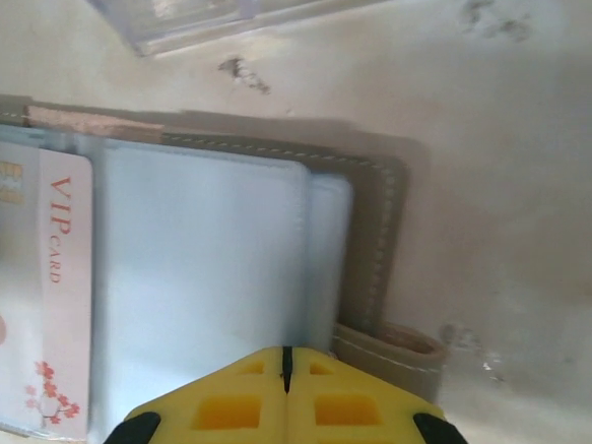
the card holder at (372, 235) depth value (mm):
96
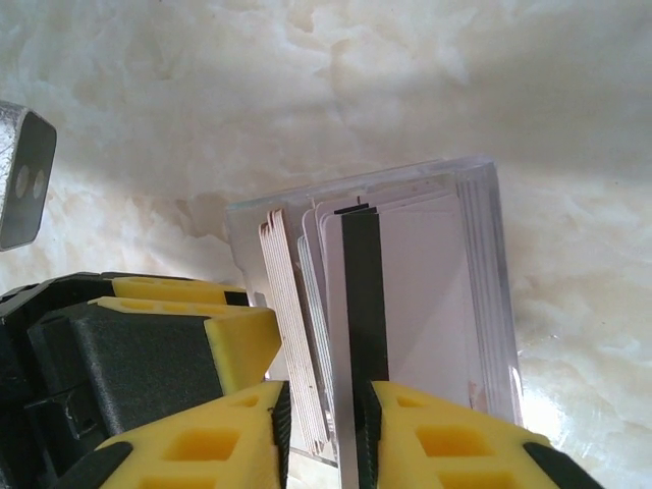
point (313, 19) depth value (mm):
169
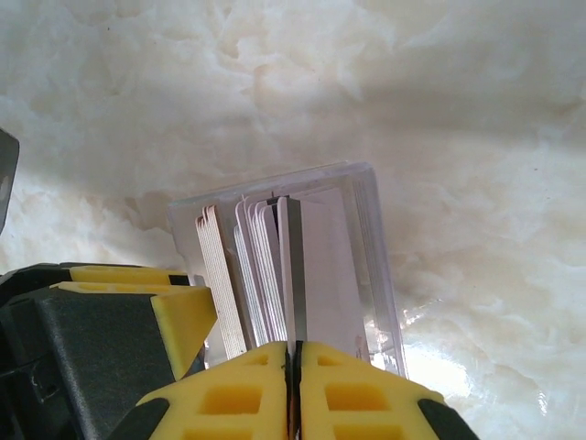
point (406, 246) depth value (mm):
173
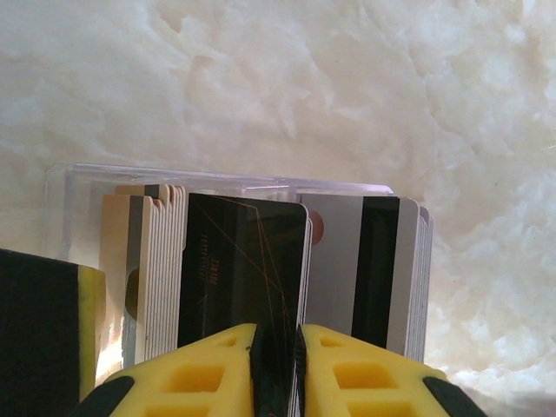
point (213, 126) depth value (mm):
156
